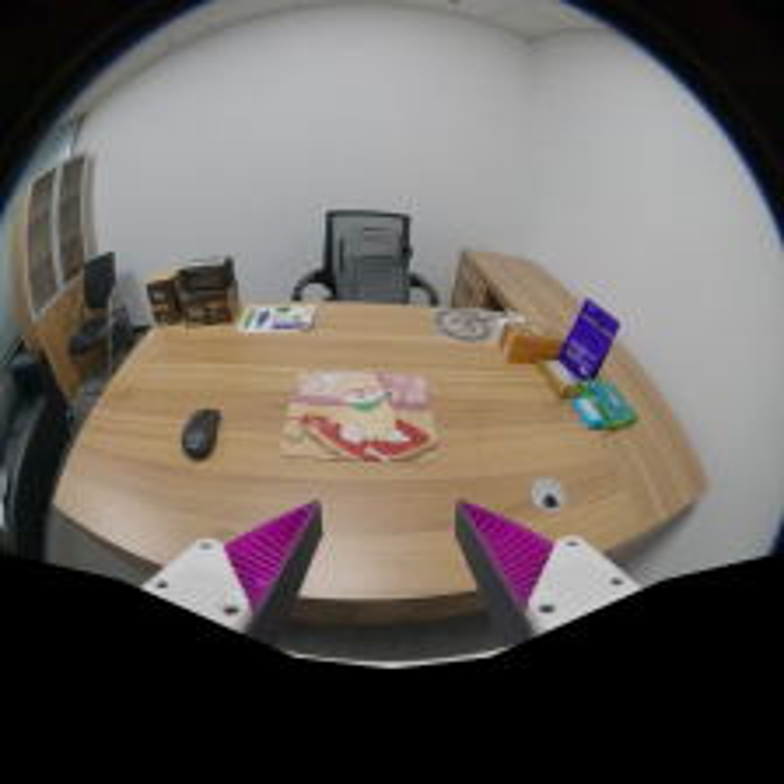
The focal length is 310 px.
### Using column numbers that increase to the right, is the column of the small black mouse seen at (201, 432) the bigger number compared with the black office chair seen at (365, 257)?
no

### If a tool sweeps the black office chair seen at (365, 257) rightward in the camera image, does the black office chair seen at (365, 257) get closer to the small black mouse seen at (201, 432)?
no

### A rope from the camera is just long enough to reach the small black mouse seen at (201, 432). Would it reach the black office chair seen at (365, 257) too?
no

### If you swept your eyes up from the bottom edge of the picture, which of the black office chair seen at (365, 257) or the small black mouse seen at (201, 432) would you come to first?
the small black mouse

